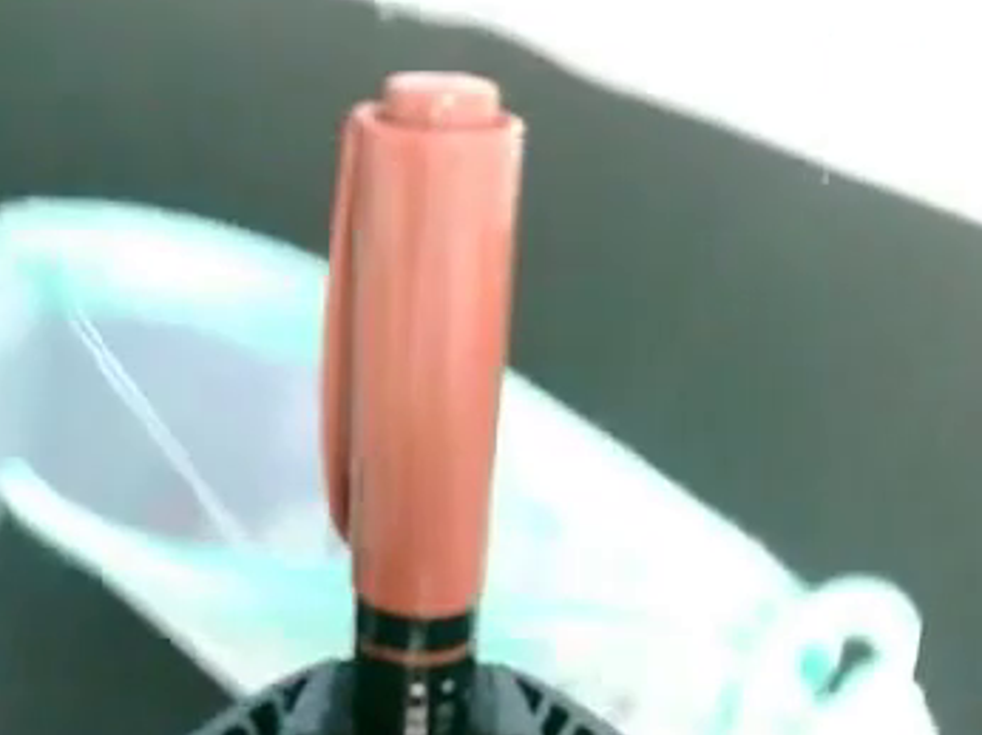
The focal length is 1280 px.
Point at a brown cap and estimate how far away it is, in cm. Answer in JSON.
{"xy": [429, 154], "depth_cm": 10.5}
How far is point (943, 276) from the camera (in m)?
0.43
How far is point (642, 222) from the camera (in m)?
0.44
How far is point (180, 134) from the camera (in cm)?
46.4
